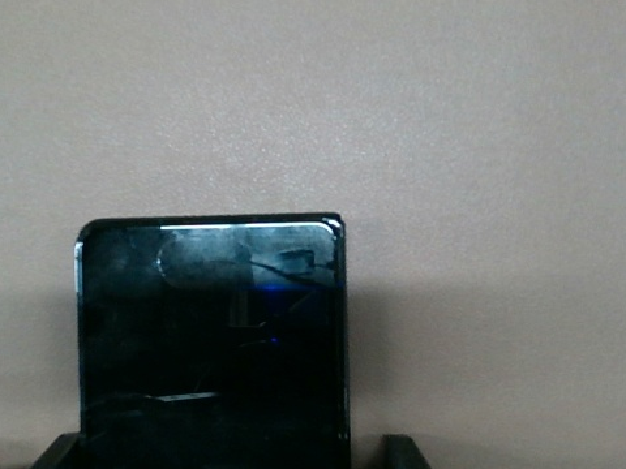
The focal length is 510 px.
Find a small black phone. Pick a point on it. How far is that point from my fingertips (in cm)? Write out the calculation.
Where the fingertips would meet: at (235, 446), depth ≈ 16.4 cm
Small black phone: at (215, 429), depth ≈ 12.3 cm
Forward = object depth - fingertip depth = 12.3 - 16.4 = -4.1 cm
Right of the fingertips ≈ -0.2 cm
Down from the fingertips ≈ -2.0 cm
Total distance = √(forward² + right² + down²) = √((-4.1)² + (-0.2)² + (-2.0)²) = 4.6 cm
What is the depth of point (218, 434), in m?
0.123
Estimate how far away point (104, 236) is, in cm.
12.4
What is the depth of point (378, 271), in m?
0.140
